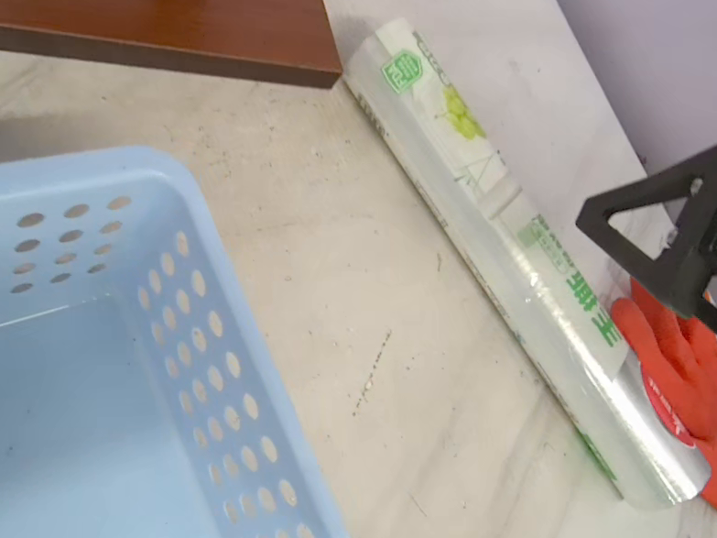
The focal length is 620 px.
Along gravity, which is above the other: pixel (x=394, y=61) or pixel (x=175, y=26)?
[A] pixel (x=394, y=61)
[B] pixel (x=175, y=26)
[A] pixel (x=394, y=61)
